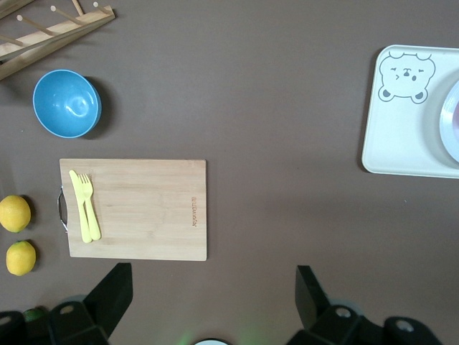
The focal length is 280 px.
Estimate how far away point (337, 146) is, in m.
0.610
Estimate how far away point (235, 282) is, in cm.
67.3
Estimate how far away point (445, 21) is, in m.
0.561
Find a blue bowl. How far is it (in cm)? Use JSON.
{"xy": [67, 107], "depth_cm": 58.9}
